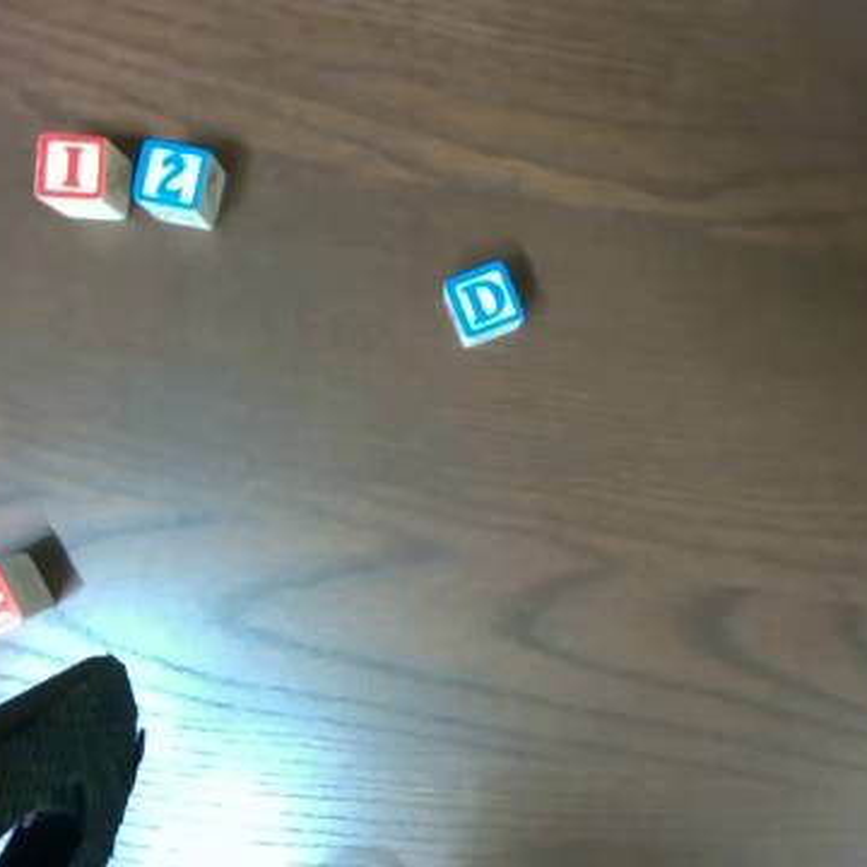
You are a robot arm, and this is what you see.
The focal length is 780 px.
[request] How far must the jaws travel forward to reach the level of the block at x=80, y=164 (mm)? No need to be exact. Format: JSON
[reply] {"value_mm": 294}
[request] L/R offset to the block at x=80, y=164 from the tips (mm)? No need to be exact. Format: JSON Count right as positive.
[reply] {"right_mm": -193}
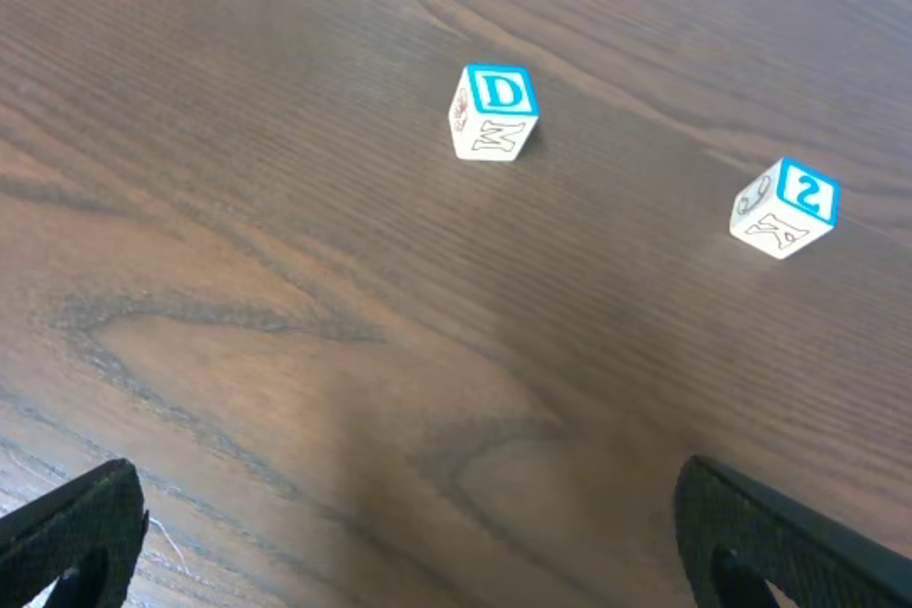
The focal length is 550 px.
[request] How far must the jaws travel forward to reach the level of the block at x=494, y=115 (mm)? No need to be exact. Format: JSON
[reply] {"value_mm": 175}
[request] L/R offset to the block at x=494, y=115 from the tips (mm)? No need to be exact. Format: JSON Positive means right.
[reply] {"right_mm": 39}
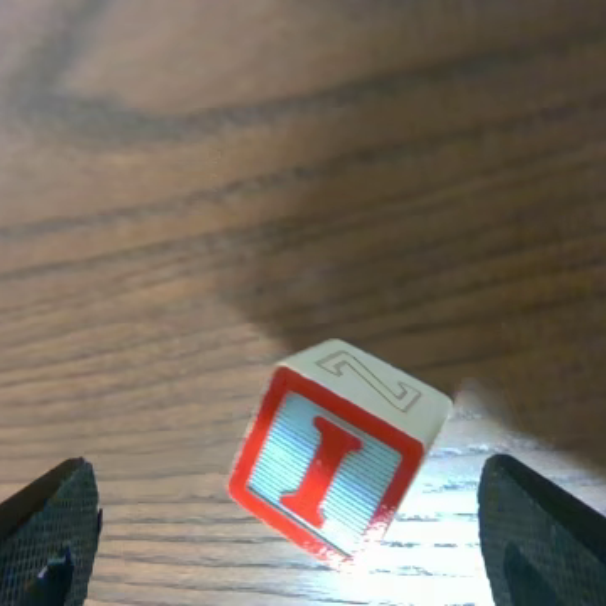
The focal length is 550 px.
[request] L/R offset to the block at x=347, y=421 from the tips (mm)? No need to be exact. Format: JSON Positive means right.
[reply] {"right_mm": 11}
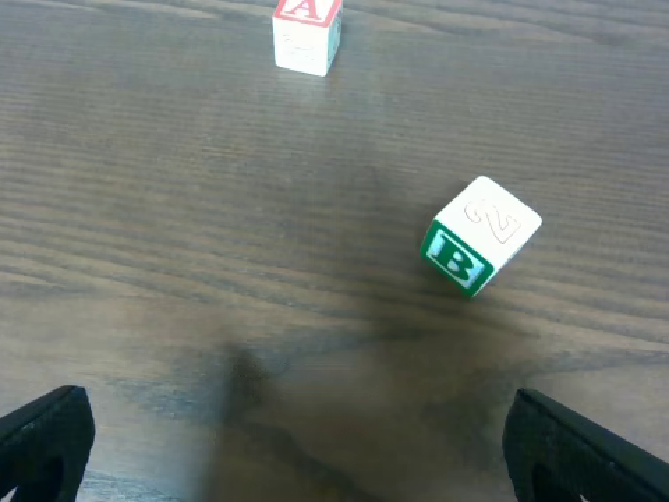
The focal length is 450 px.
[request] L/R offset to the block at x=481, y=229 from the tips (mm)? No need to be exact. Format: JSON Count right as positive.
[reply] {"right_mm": 71}
